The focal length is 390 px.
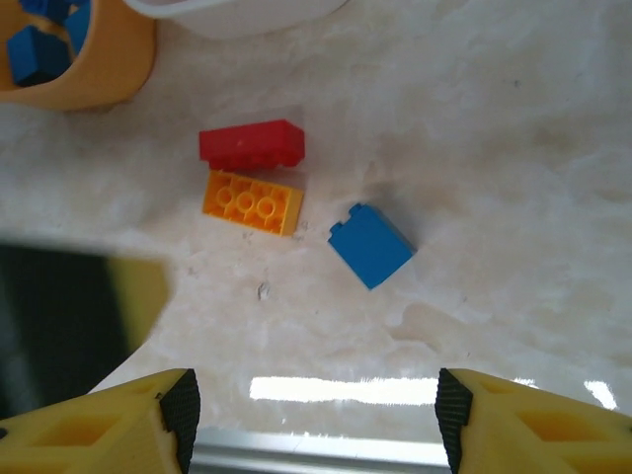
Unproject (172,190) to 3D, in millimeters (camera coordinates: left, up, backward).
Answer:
(113, 40, -304)

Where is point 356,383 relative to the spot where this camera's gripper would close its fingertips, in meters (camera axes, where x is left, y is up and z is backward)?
(-0.026, -0.058, -0.162)

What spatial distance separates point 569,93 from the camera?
0.209 metres

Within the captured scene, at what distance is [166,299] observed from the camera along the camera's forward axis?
0.153 meters

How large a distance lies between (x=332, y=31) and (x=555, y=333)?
0.230 meters

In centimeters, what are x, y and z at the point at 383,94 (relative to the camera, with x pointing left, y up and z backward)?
(-4.3, 9.3, -24.5)

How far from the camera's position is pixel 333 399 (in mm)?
261

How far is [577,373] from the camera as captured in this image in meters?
0.211

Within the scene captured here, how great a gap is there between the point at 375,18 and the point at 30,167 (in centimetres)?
33.7

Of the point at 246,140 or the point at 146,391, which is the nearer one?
the point at 146,391

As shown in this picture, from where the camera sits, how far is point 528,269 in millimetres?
218

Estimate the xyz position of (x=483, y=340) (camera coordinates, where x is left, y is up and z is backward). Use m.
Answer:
(-0.098, -0.058, -0.227)

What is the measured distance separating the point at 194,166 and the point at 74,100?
0.329 ft

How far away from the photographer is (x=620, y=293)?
203mm

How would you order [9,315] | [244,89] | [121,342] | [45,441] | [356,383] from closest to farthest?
[45,441]
[9,315]
[121,342]
[356,383]
[244,89]

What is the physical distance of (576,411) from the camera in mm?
69

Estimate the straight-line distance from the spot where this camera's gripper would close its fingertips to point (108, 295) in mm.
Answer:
77

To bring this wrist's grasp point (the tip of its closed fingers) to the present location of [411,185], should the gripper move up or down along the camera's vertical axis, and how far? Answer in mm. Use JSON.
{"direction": "up", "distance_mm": 70}

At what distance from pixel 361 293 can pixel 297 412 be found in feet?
0.319

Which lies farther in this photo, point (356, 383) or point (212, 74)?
point (212, 74)

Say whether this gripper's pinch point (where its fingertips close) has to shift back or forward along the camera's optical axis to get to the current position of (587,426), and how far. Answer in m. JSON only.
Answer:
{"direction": "back", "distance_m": 0.028}

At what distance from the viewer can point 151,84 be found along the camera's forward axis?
309 millimetres

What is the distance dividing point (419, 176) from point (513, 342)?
0.366 feet

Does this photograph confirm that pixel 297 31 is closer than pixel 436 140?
No

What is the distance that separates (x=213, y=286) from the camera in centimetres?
29.2

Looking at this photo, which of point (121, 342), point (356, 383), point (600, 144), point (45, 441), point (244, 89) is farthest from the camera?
point (244, 89)

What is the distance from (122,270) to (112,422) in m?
0.070
